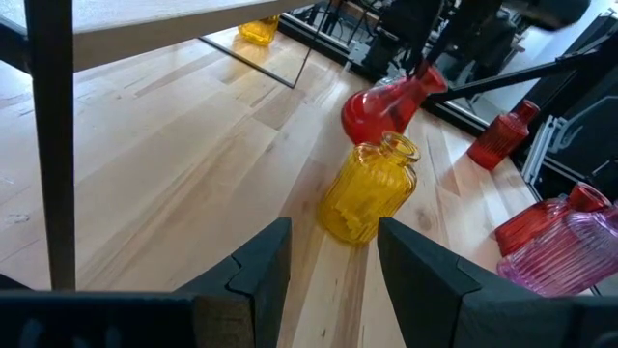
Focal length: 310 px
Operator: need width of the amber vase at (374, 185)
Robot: ~5.7 cm.
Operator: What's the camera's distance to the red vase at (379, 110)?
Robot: ~30.0 cm.
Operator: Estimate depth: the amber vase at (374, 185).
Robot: ~24.9 cm.
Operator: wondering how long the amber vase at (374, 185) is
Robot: ~10.3 cm.
